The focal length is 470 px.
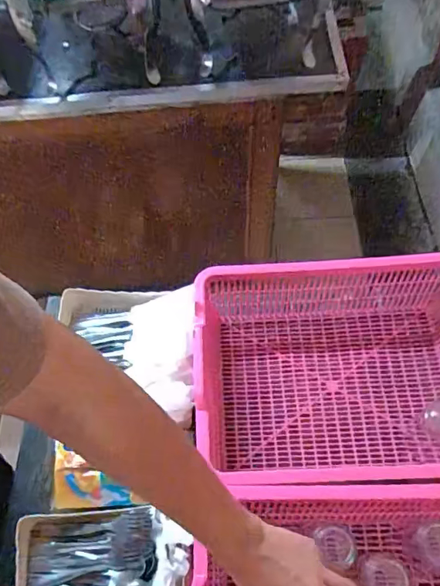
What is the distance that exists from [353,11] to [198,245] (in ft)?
2.950

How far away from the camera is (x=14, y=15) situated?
2.722 feet

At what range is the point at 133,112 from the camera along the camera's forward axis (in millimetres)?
961

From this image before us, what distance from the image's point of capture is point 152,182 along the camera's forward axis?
1.092 m

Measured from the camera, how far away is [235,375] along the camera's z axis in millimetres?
705

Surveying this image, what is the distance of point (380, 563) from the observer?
48.9 centimetres

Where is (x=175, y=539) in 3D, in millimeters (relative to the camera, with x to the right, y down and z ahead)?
(-54, 302, 531)

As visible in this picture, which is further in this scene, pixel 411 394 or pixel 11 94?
pixel 11 94

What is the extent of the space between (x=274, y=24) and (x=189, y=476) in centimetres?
86.2

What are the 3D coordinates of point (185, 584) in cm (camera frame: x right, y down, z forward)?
(-4.1, 34.6, 50.8)

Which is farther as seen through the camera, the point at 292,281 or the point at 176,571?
the point at 292,281

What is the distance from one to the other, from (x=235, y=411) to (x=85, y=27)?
0.722 metres

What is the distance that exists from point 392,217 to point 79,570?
159.3 centimetres

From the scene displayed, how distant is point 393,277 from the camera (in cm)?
70.1

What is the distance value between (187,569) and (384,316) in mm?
465

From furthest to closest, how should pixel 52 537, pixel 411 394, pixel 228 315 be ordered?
pixel 228 315 → pixel 411 394 → pixel 52 537

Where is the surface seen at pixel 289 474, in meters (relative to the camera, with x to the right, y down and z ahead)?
(0.081, 0.221, 0.535)

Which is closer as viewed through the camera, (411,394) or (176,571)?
(176,571)

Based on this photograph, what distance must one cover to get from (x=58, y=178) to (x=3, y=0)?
0.355 metres

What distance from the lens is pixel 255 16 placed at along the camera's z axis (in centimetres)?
93.3

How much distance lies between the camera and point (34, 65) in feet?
2.935

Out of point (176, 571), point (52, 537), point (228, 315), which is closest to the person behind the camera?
point (176, 571)

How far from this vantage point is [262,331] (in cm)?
74.4
